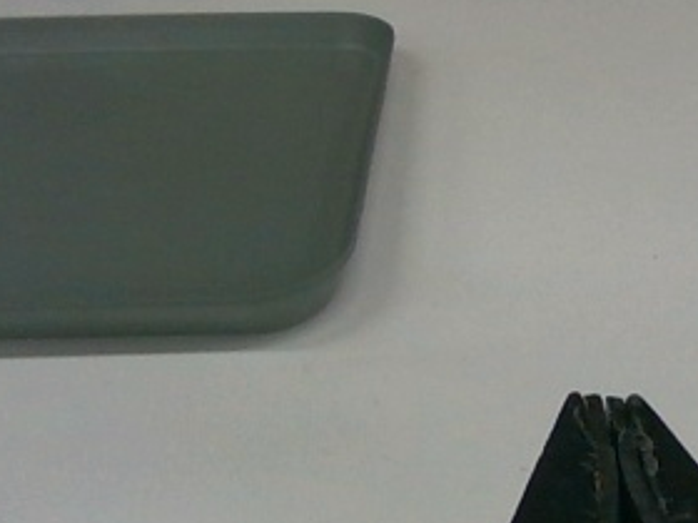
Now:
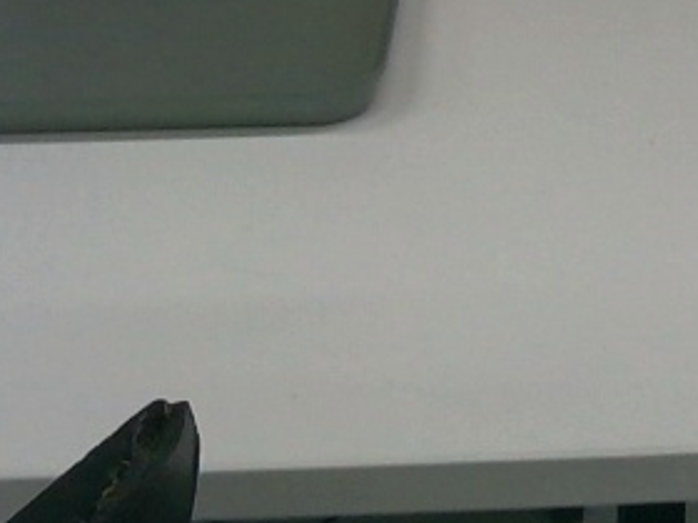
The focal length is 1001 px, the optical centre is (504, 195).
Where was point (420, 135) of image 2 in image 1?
[402, 351]
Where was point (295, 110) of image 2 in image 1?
[227, 318]
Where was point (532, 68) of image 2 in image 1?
[554, 226]
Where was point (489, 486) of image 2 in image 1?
out of view
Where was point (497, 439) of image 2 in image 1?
out of view
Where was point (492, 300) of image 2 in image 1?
out of view
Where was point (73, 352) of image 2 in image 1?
out of view
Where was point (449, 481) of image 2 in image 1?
out of view
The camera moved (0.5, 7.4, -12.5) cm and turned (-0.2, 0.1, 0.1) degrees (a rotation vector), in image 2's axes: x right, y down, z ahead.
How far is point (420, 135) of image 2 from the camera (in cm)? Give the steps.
Same point in image 1: (402, 351)
Lens distortion: small
With the camera's turn undone = (402, 351) rotated by (0.2, -0.1, -0.1) degrees = (401, 348)
Disparity in y = 348 - 135 = 213 px
Pixels from centre = 348 - 195 = 153 px
Depth = (focal length · move down - pixels from centre · move ahead) / disparity = (1001 · 7.4 - 153 · (-12.5)) / 213 = (7407.4 - (-1912.5)) / 213 = 9319.9 / 213 = 43.8 cm
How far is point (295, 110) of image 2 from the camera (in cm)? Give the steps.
Same point in image 1: (227, 318)
Lens distortion: small
With the camera's turn undone = (227, 318) rotated by (0.2, -0.1, -0.1) degrees = (225, 315)
Disparity in y = 315 - 110 = 205 px
Pixels from centre = 315 - 195 = 120 px
Depth = (focal length · move down - pixels from centre · move ahead) / disparity = (1001 · 7.4 - 120 · (-12.5)) / 205 = (7407.4 - (-1500)) / 205 = 8907.4 / 205 = 43.5 cm
